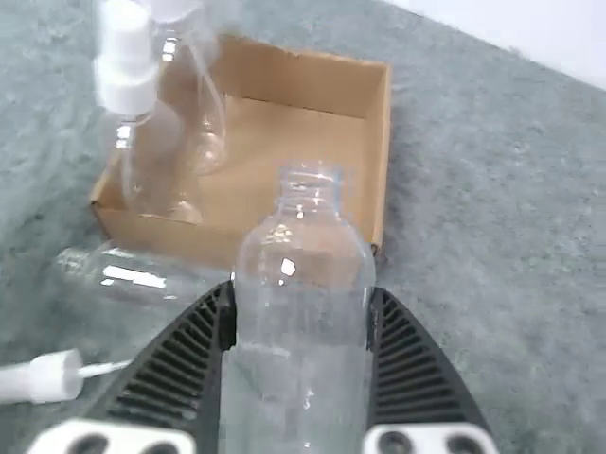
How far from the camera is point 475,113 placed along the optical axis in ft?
1.270

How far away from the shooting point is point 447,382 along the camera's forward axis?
3.62 inches

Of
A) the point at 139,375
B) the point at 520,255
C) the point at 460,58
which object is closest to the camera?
the point at 139,375

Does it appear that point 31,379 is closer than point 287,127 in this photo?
Yes

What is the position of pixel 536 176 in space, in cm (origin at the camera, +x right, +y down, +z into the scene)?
(18.9, -3.9, 34.4)

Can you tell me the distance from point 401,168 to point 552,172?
0.399ft

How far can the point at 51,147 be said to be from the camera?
32.9cm

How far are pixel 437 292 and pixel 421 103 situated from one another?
191 mm

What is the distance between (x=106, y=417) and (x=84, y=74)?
1.220 feet

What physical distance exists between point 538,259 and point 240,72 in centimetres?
27.1

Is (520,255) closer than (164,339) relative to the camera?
No

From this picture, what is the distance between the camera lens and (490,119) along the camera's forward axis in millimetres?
383

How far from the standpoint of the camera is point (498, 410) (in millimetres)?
249

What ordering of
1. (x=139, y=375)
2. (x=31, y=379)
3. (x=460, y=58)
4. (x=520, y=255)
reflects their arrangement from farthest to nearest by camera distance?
(x=460, y=58), (x=520, y=255), (x=31, y=379), (x=139, y=375)

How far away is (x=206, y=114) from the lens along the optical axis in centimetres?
34.2

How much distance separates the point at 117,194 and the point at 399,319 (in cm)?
20.8

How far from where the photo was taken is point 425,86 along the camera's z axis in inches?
16.13

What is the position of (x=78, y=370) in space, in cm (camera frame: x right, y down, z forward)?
(-11.5, 7.6, 22.4)

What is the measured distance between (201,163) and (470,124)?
0.768 ft

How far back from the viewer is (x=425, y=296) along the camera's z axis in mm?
286

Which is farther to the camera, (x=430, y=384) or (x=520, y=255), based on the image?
(x=520, y=255)

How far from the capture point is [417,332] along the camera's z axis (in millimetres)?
109

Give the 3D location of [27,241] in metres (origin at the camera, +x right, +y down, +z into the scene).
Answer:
(-0.177, 0.011, 0.280)
